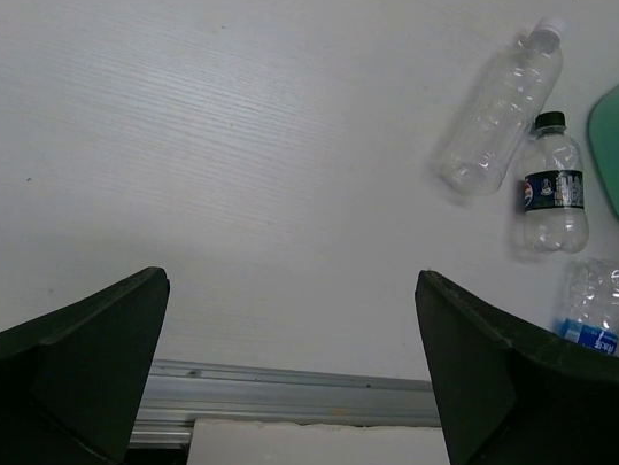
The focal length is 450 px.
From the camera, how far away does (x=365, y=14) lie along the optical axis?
1.436ft

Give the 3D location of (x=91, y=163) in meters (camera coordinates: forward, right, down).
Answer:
(0.357, -0.175, -0.055)

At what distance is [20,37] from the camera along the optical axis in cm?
33.5

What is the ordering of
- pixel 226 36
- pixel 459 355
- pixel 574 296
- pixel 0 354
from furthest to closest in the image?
pixel 574 296
pixel 226 36
pixel 459 355
pixel 0 354

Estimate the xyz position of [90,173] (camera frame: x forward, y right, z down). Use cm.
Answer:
(35.7, -17.6, -4.7)

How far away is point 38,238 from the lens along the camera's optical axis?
346 millimetres

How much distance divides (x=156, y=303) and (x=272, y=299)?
0.276 meters

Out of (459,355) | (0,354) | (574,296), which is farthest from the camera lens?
(574,296)

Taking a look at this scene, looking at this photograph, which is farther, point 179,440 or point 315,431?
point 315,431

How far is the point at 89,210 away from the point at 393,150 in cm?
28.7

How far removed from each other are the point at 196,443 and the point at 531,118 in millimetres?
443

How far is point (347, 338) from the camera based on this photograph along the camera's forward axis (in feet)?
1.463

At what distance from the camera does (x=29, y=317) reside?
34.5 cm

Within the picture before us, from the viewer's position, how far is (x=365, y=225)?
44.8 cm

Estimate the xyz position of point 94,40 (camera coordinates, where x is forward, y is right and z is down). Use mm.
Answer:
(353, -171, -153)

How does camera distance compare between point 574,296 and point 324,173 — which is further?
point 574,296

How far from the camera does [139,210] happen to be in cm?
37.1

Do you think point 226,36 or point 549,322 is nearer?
point 226,36

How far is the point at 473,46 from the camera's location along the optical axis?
48.6cm

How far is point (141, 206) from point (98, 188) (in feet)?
0.118

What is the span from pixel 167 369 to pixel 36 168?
0.636 ft

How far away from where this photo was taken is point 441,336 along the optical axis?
0.396 ft

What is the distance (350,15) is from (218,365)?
1.152 feet
